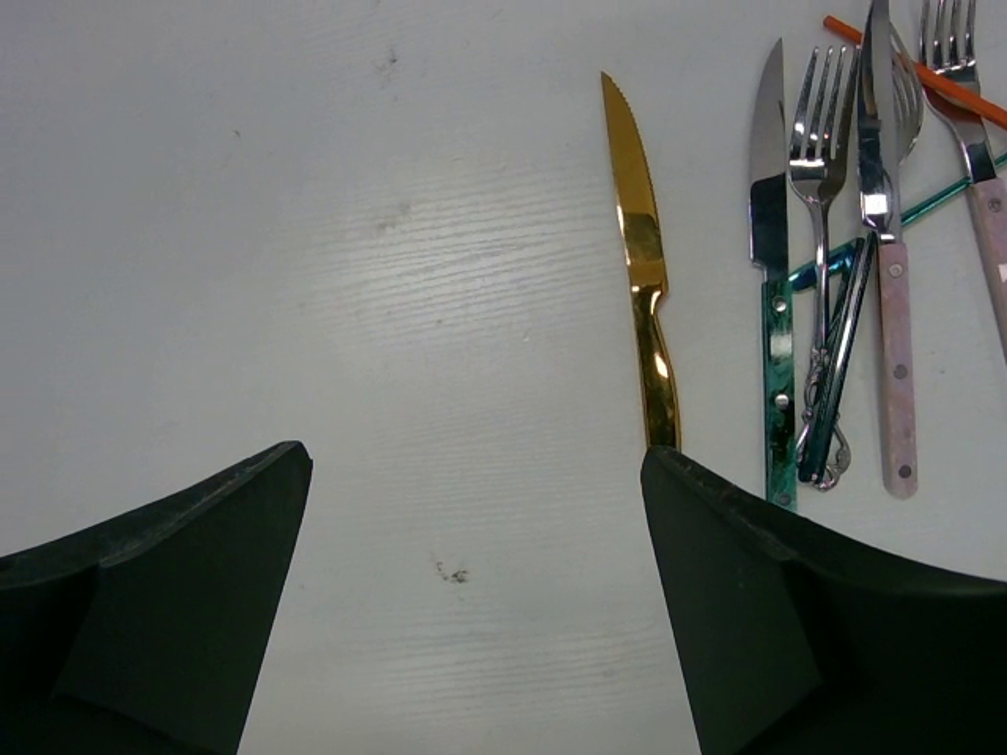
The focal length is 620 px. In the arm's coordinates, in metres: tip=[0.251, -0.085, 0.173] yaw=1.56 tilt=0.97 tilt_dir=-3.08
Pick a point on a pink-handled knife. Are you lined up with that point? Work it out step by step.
Pink-handled knife: at (886, 266)
Where the gripper would land if it went straight down: (522, 447)
Offset right in the picture ≈ 0.165 m
Offset up in the picture ≈ 0.081 m
Picture right, in the arm's axes = (cos(yaw), sin(yaw)) = (cos(1.56), sin(1.56)) = (0.011, 1.000)
Picture up, in the arm's axes = (-sin(yaw), cos(yaw)) = (-1.000, 0.011)
Move = offset right × picture right + offset up × picture up = 0.165 × (0.011, 1.000) + 0.081 × (-1.000, 0.011) = (-0.079, 0.166) m
Target = tip + move = (0.251, -0.085) + (-0.079, 0.166) = (0.172, 0.081) m
Distance to move = √((-0.079)² + 0.166²) = 0.184 m
Lined up (within 0.02 m)? 0.184 ≥ 0.02, so no
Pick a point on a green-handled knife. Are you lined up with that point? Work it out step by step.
Green-handled knife: at (771, 283)
Where the gripper would land if it went straight down: (522, 447)
Offset right in the picture ≈ 0.119 m
Offset up in the picture ≈ 0.077 m
Picture right, in the arm's axes = (cos(yaw), sin(yaw)) = (cos(1.56), sin(1.56)) = (0.011, 1.000)
Picture up, in the arm's axes = (-sin(yaw), cos(yaw)) = (-1.000, 0.011)
Move = offset right × picture right + offset up × picture up = 0.119 × (0.011, 1.000) + 0.077 × (-1.000, 0.011) = (-0.076, 0.120) m
Target = tip + move = (0.251, -0.085) + (-0.076, 0.120) = (0.175, 0.035) m
Distance to move = √((-0.076)² + 0.120²) = 0.142 m
Lined up (within 0.02 m)? 0.142 ≥ 0.02, so no
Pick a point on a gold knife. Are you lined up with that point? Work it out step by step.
Gold knife: at (647, 266)
Where the gripper would land if it went straight down: (522, 447)
Offset right in the picture ≈ 0.062 m
Offset up in the picture ≈ 0.089 m
Picture right, in the arm's axes = (cos(yaw), sin(yaw)) = (cos(1.56), sin(1.56)) = (0.011, 1.000)
Picture up, in the arm's axes = (-sin(yaw), cos(yaw)) = (-1.000, 0.011)
Move = offset right × picture right + offset up × picture up = 0.062 × (0.011, 1.000) + 0.089 × (-1.000, 0.011) = (-0.088, 0.063) m
Target = tip + move = (0.251, -0.085) + (-0.088, 0.063) = (0.163, -0.022) m
Distance to move = √((-0.088)² + 0.063²) = 0.108 m
Lined up (within 0.02 m)? 0.108 ≥ 0.02, so no
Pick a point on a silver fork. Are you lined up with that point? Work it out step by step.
Silver fork: at (818, 238)
Where the gripper would land if it went straight down: (522, 447)
Offset right in the picture ≈ 0.143 m
Offset up in the picture ≈ 0.100 m
Picture right, in the arm's axes = (cos(yaw), sin(yaw)) = (cos(1.56), sin(1.56)) = (0.011, 1.000)
Picture up, in the arm's axes = (-sin(yaw), cos(yaw)) = (-1.000, 0.011)
Move = offset right × picture right + offset up × picture up = 0.143 × (0.011, 1.000) + 0.100 × (-1.000, 0.011) = (-0.098, 0.144) m
Target = tip + move = (0.251, -0.085) + (-0.098, 0.144) = (0.153, 0.059) m
Distance to move = √((-0.098)² + 0.144²) = 0.174 m
Lined up (within 0.02 m)? 0.174 ≥ 0.02, so no
